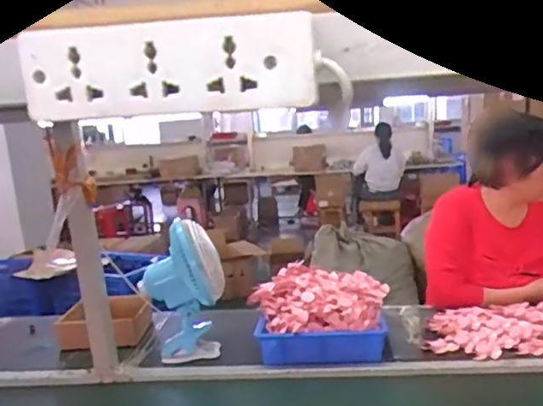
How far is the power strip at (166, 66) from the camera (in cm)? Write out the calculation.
Opposite edges: (22, 75), (312, 58)
Actual size ≈ 16.7 cm
Size in pixels = √((312 − 22)² + (75 − 58)²) = 290 px
Focal length ≈ 570 px
Depth = focal length × actual size ÷ size in pixels = 570 × 16.7 ÷ 290 = 32.8 cm
